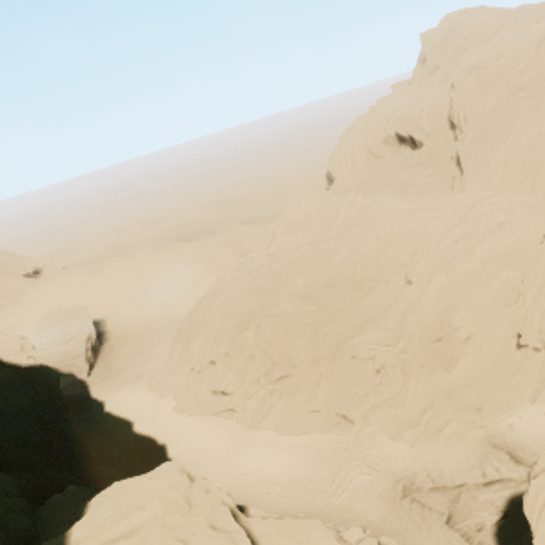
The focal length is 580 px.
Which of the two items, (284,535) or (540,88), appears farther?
(540,88)

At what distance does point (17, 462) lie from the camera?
43762mm

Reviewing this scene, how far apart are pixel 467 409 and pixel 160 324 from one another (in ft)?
128

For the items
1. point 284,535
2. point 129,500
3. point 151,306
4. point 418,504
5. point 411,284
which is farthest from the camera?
point 151,306

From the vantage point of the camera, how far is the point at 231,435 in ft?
166

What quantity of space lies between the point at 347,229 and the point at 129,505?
109ft

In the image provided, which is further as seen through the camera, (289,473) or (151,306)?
(151,306)

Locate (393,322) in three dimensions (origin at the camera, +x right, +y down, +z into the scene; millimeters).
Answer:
(9237, 3573, 48861)

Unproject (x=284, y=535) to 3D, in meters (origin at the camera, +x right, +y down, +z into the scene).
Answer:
(0.28, 11.96, 29.50)

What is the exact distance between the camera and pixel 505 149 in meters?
53.1

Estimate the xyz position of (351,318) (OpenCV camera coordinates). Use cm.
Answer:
(617, 345, 5026)

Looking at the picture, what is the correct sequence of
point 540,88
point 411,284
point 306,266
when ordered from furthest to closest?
point 540,88
point 306,266
point 411,284

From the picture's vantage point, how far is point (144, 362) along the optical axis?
63404mm

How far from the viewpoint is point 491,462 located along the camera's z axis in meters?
42.0

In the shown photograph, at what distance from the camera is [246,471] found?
47341 millimetres

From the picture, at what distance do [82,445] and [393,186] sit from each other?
125 feet

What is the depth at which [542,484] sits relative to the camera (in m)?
26.4

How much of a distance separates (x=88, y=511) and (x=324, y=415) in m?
23.8

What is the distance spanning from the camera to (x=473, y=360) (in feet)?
154

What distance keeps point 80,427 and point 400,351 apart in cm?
2980

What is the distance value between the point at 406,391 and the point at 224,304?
52.2 feet

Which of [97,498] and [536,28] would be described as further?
[536,28]

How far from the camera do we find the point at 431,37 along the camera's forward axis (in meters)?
74.1
